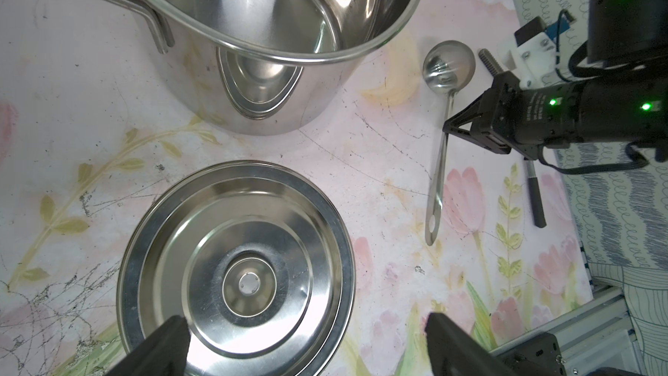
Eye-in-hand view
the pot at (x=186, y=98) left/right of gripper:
Left.
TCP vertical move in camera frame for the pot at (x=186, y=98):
Up.
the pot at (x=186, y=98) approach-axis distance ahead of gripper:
21.8 centimetres.
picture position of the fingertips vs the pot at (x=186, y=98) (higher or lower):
Lower.
